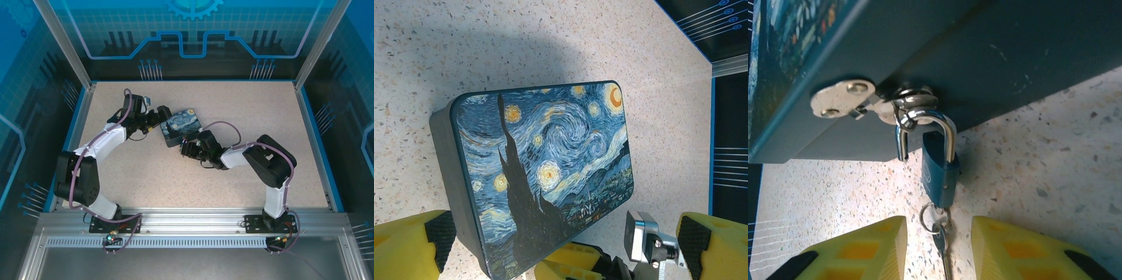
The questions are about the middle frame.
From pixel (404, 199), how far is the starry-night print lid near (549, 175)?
4.6 in.
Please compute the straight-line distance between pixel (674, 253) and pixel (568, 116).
6.2 in.
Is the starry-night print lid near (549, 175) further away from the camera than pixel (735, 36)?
No.
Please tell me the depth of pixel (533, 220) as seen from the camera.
6.6 in.
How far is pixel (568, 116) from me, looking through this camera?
7.5 in.
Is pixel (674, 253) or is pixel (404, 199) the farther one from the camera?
Pixel (674, 253).
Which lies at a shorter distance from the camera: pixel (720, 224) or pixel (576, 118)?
Pixel (720, 224).
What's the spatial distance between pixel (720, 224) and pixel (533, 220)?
4.8 in.
